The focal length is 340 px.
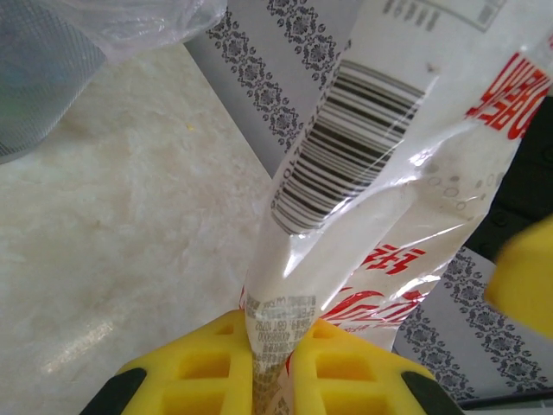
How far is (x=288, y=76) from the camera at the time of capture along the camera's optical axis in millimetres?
662

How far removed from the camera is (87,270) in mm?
350

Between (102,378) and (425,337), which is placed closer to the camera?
(102,378)

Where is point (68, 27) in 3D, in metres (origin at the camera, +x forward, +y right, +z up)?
(0.215, -0.129, 0.117)

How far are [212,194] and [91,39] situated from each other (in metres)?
0.342

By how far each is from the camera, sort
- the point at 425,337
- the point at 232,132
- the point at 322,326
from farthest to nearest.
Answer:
the point at 425,337 → the point at 232,132 → the point at 322,326

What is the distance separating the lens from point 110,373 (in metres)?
0.322

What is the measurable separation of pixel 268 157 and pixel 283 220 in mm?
668

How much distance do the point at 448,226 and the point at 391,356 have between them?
0.125 ft

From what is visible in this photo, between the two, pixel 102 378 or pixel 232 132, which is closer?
pixel 102 378

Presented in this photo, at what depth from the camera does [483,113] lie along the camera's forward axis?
0.068m

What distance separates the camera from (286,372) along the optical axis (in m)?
0.076

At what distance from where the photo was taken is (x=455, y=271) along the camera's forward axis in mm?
645

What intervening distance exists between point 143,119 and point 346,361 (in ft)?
1.680

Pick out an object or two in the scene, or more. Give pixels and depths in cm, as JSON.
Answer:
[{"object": "crushed bottle", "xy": [389, 173], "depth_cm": 6.3}]

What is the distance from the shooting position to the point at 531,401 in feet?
2.067

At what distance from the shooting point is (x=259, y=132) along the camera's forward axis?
0.723m

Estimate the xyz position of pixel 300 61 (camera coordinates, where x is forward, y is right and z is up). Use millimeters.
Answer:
(642, 56, 281)
